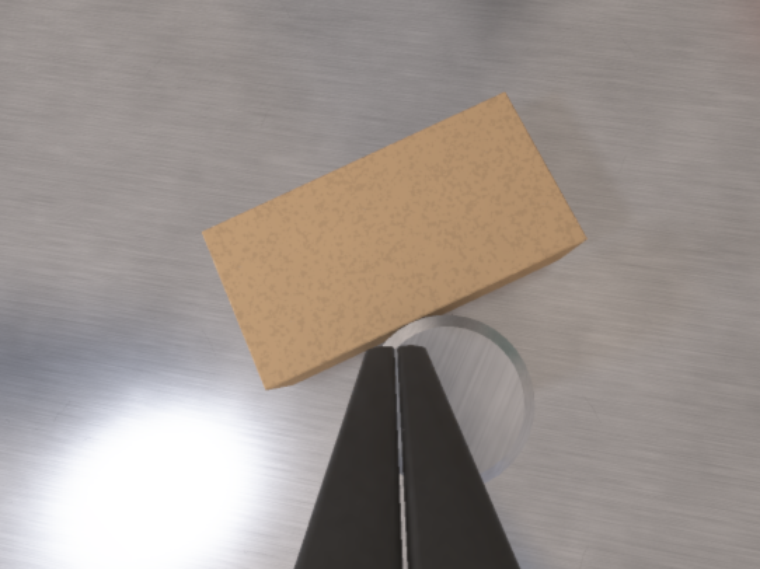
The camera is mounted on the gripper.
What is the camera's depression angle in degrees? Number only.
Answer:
79
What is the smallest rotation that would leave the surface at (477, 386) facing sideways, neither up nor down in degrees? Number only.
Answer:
90
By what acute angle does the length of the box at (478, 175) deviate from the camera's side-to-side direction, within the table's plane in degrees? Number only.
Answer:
25
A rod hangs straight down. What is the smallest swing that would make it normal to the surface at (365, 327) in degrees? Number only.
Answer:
0
